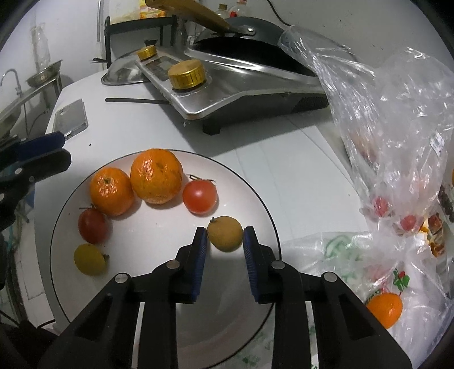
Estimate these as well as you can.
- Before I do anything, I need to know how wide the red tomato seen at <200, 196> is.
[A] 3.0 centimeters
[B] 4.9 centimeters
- A
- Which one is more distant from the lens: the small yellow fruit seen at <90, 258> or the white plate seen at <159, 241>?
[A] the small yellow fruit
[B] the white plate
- B
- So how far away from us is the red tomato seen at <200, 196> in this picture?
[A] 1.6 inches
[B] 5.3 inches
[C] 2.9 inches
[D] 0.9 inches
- B
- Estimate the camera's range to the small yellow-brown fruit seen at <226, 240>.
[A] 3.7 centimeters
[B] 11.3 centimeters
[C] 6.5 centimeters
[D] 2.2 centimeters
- B
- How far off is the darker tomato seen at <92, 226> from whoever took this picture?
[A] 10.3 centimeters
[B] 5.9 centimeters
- A
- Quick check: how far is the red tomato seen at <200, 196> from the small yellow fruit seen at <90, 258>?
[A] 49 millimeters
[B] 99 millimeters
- B
